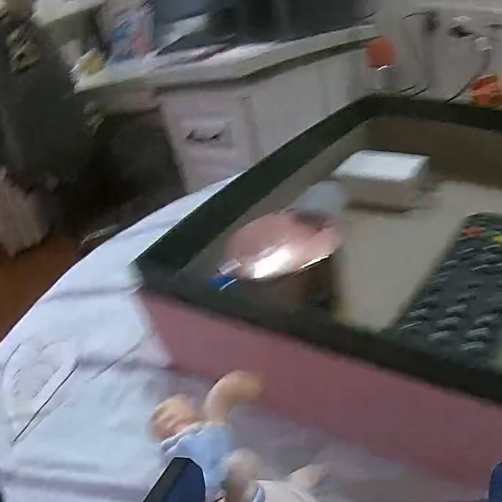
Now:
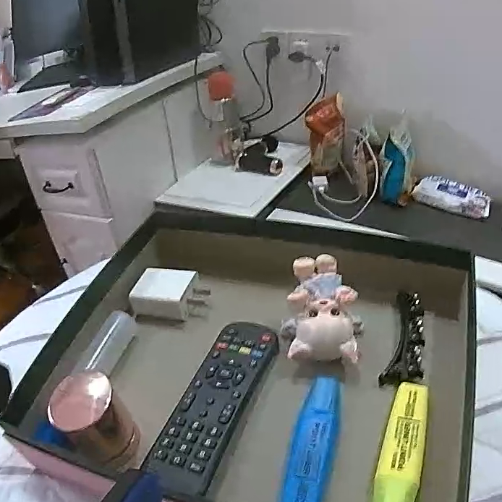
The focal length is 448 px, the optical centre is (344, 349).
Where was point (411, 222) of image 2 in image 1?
out of view
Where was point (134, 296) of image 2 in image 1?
[342, 172]
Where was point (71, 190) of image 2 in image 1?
[218, 140]
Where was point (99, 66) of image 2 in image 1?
[250, 23]
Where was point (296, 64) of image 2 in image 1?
[457, 39]
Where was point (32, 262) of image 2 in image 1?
hidden
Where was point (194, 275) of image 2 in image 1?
[424, 161]
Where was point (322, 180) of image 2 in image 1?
hidden
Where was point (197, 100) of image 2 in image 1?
[354, 71]
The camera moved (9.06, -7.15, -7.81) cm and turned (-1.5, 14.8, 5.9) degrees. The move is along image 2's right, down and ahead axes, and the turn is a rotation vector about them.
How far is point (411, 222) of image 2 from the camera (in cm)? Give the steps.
Match in image 1: out of view, so can't triangulate
Estimated depth ≈ 100.7 cm
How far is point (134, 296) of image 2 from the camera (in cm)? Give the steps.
Match in image 1: (342, 172)
Lens distortion: too large to triangulate
Estimated depth ≈ 33.3 cm
